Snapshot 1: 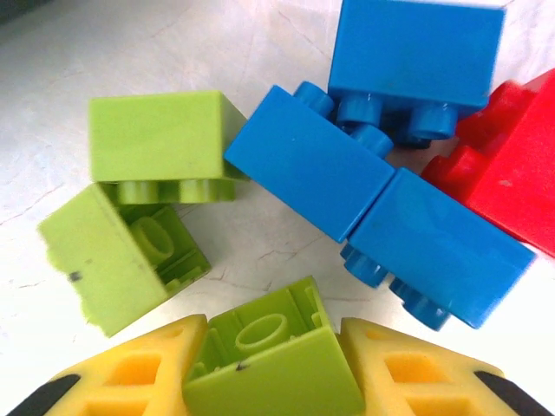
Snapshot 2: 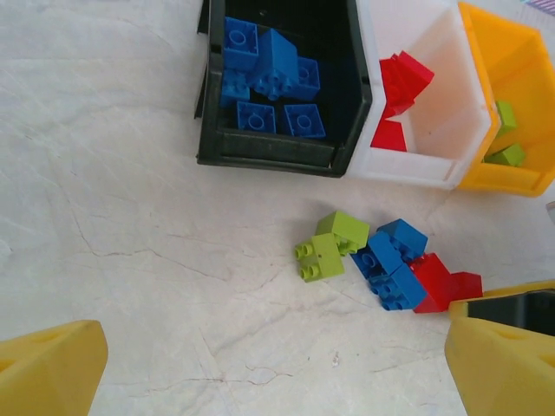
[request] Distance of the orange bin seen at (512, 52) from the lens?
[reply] roughly 386 millimetres
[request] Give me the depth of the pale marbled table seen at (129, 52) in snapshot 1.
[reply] roughly 108 millimetres
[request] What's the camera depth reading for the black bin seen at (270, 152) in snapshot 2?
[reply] roughly 255 millimetres
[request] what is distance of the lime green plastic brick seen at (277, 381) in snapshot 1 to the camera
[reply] roughly 59 millimetres
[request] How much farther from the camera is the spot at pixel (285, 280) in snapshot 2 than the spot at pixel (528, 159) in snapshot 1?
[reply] 202 millimetres
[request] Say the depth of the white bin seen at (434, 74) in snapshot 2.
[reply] roughly 315 millimetres
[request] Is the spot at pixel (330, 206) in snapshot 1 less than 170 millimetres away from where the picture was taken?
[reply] yes
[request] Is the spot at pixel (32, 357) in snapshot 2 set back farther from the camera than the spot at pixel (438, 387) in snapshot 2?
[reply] no
